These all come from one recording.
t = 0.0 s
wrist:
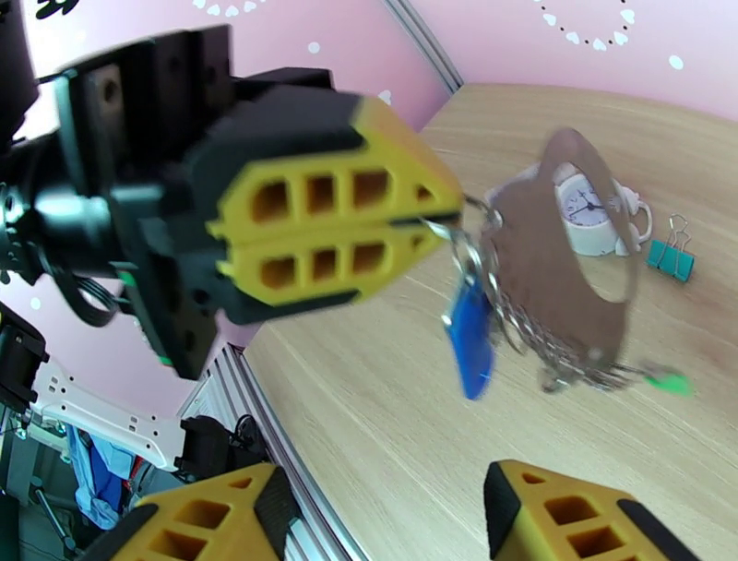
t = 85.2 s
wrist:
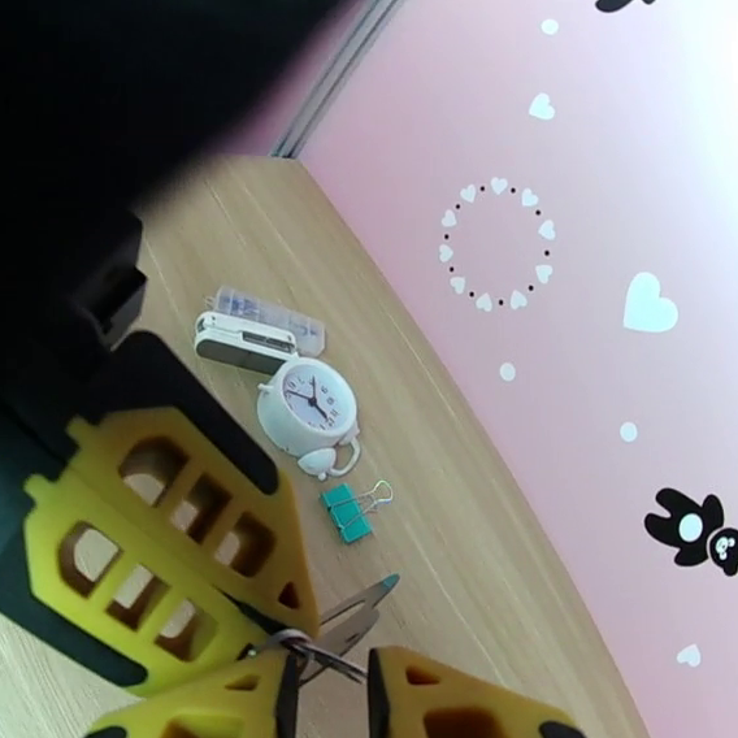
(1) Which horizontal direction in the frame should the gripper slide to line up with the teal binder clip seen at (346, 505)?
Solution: Right
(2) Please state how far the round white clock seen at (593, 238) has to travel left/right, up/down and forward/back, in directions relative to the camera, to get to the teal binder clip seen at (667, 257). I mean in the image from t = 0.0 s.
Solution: 2.4 inches right / 0.8 inches down / 2.1 inches back
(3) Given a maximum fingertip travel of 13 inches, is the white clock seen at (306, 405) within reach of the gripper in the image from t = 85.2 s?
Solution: No
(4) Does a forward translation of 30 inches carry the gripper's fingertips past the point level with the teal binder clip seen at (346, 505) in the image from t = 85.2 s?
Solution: Yes
